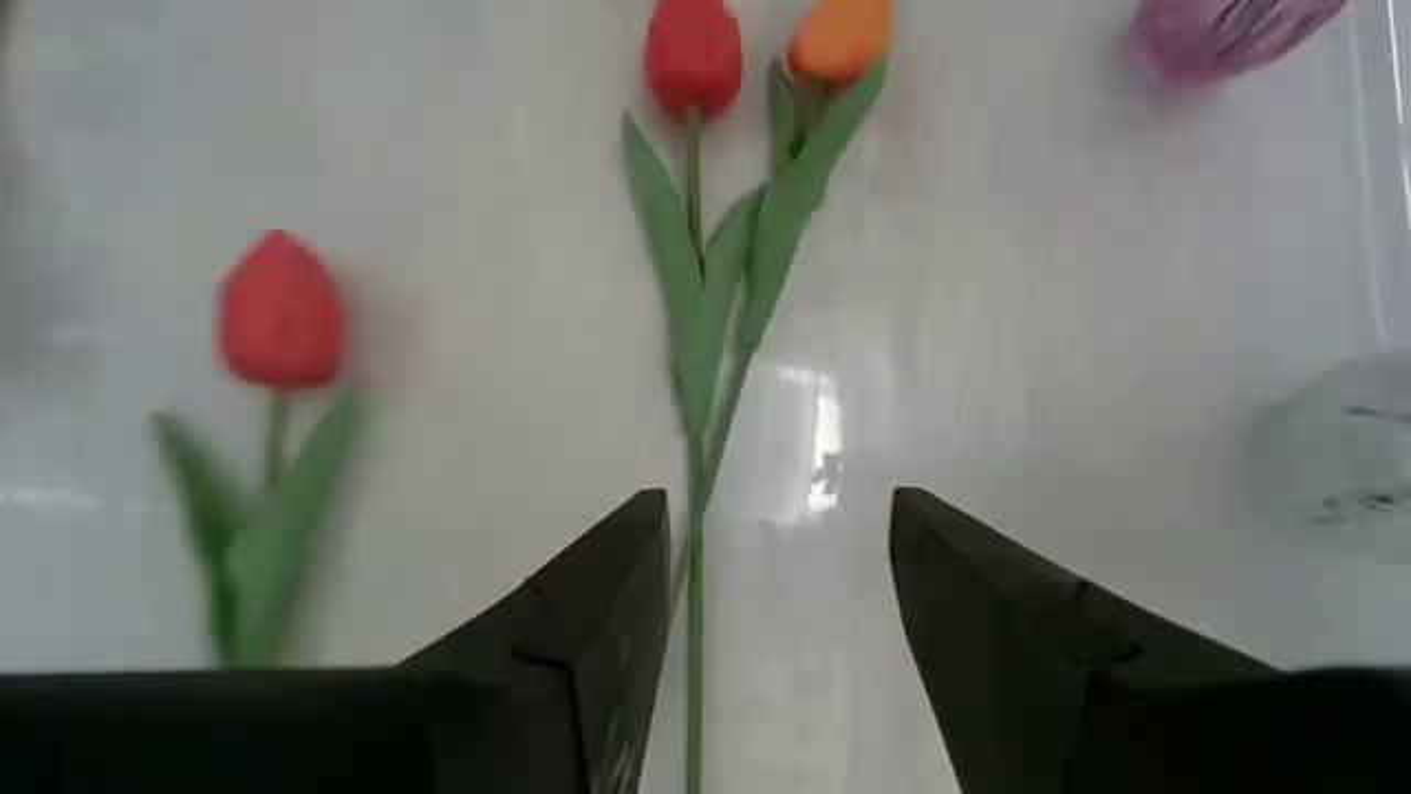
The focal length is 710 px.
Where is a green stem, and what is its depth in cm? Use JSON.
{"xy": [276, 428], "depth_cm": 23.3}
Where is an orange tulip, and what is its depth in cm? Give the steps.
Position in the image: (841, 43)
Edge pixels: (792, 41), (889, 41)
Size in the image = 889 − 792 = 97 px
True size ≈ 3.5 cm
Distance = focal length × true size ÷ size in the image = 710 × 3.5 ÷ 97 = 25.6 cm
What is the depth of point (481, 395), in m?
0.246
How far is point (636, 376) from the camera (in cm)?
25.4
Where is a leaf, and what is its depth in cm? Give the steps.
Position in the image: (272, 548)
Edge pixels: (235, 658), (317, 425)
Size in the image = √((317 − 235)² + (658 − 425)²) = 247 px
True size ≈ 7.4 cm
Distance = focal length × true size ÷ size in the image = 710 × 7.4 ÷ 247 = 21.3 cm
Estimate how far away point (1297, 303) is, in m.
0.297
